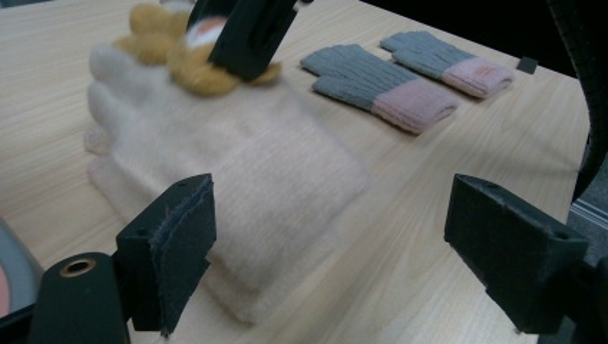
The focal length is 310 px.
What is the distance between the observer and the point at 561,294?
0.07 meters

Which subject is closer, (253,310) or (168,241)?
(168,241)

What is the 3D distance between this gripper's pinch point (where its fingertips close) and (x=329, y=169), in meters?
0.03

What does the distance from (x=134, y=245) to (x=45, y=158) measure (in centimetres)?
21.1

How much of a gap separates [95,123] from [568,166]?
39.5cm

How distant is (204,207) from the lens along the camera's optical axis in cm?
8.4

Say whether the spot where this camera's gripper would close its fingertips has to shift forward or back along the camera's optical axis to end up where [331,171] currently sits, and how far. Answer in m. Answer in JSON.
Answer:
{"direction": "forward", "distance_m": 0.024}

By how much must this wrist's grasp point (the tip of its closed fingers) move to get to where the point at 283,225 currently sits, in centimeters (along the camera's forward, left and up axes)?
(1.8, 1.9, -1.6)

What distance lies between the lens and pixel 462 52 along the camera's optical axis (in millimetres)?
381

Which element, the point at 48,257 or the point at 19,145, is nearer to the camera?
the point at 48,257

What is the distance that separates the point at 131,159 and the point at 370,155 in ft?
0.56

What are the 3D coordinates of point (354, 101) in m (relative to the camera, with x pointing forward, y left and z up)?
(0.289, -0.049, 0.065)

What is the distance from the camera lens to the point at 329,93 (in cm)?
29.9

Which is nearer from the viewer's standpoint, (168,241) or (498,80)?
(168,241)

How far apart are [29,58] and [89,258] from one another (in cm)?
35.1

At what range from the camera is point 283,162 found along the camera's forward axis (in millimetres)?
134

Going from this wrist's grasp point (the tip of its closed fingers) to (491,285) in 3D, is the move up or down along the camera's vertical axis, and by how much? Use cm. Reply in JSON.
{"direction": "down", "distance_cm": 2.3}

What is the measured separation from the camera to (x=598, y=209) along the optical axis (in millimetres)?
1024

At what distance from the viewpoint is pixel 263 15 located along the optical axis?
12.4cm

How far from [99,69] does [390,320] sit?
0.20m

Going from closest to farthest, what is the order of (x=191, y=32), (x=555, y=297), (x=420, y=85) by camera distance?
(x=555, y=297)
(x=191, y=32)
(x=420, y=85)

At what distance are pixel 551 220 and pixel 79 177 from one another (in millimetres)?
246

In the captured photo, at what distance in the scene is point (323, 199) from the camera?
0.433ft

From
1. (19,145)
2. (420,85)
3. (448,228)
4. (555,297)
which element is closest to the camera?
(555,297)

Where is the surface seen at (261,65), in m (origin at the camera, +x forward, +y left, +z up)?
(0.138, 0.018, 0.047)

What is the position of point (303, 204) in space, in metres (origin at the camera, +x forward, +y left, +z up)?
(0.131, 0.000, -0.014)

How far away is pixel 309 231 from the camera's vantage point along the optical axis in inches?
5.23
